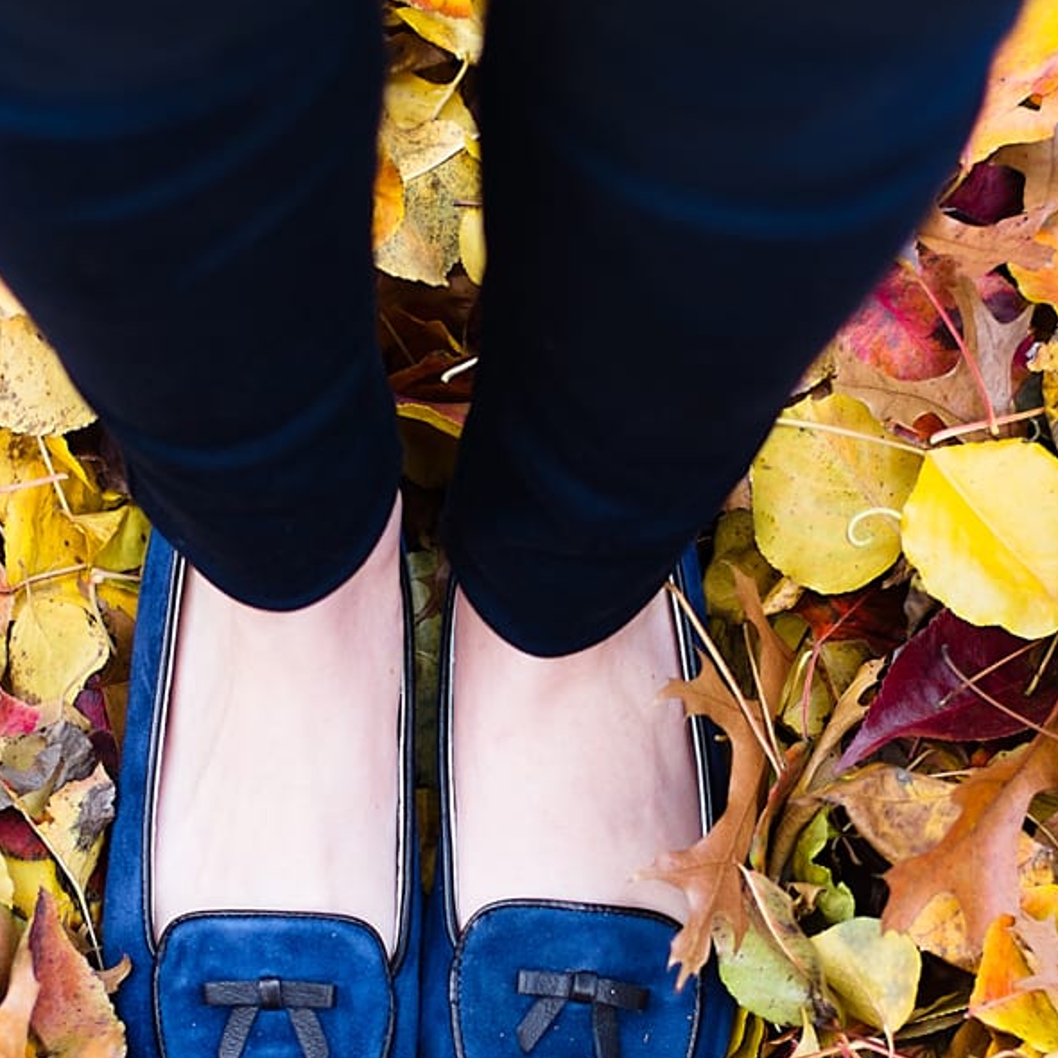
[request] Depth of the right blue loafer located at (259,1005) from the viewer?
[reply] 66.7 cm
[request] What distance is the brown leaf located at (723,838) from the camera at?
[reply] 66.0 cm
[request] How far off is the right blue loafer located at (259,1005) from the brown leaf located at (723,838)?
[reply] 14.3 cm
